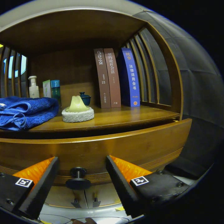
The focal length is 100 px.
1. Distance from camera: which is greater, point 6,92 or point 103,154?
Out of point 6,92 and point 103,154, the one further from the camera is point 6,92.
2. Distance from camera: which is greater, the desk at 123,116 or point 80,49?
Out of the desk at 123,116 and point 80,49, the one further from the camera is point 80,49.
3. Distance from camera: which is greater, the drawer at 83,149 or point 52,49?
Out of the drawer at 83,149 and point 52,49, the one further from the camera is point 52,49.
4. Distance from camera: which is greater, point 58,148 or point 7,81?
Out of point 58,148 and point 7,81, the one further from the camera is point 7,81.
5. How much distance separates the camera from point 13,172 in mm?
In this image, the depth of point 13,172 is roughly 89 mm.
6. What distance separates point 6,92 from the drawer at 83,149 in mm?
The segment joining point 6,92 and the drawer at 83,149 has a length of 365 mm.
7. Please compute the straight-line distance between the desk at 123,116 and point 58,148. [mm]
In the real scene, the desk at 123,116 and point 58,148 are separated by 160 mm, point to point.
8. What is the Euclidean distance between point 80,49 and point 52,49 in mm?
The straight-line distance between point 80,49 and point 52,49 is 152 mm.
